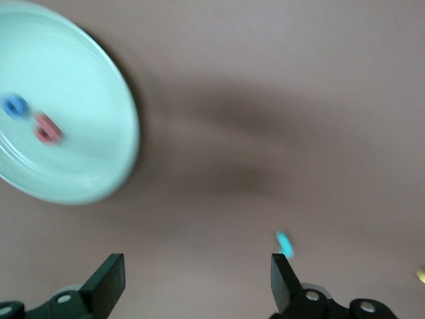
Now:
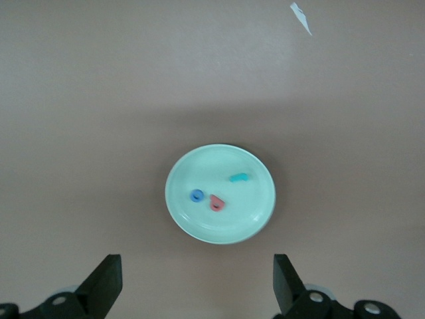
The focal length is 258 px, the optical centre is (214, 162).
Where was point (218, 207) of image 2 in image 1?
[49, 137]
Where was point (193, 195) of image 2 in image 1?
[8, 101]
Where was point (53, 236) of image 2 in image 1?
out of view
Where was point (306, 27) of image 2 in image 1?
out of view
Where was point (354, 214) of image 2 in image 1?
[262, 219]
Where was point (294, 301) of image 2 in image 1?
on the gripper
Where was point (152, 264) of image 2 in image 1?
out of view
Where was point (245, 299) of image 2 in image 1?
hidden
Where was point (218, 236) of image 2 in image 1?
[41, 184]
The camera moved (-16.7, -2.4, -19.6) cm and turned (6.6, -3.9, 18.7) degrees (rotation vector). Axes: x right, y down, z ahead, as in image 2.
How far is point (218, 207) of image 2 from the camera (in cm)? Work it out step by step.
In image 1: (49, 137)
Lens distortion: small
With the camera's turn undone = (49, 137) rotated by (-6.6, 3.9, -18.7) degrees = (77, 216)
Shift in x = 77 − 218 = -141 px
Pixels from centre = 77 − 214 = -137 px
Depth = (focal length × move right − pixels from centre × move ahead) ÷ shift = (258 × (-16.7) − (-137) × (-19.6)) ÷ (-141) = (-4308.6 − 2685.2) ÷ (-141) = -6993.8 ÷ (-141) = 49.6 cm
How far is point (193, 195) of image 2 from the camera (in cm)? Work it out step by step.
In image 1: (8, 101)
Lens distortion: small
With the camera's turn undone = (8, 101) rotated by (-6.6, 3.9, -18.7) degrees = (33, 196)
Shift in x = 33 − 193 = -160 px
Pixels from centre = 33 − 214 = -181 px
Depth = (focal length × move right − pixels from centre × move ahead) ÷ shift = (258 × (-16.7) − (-181) × (-19.6)) ÷ (-160) = (-4308.6 − 3547.6) ÷ (-160) = -7856.2 ÷ (-160) = 49.1 cm
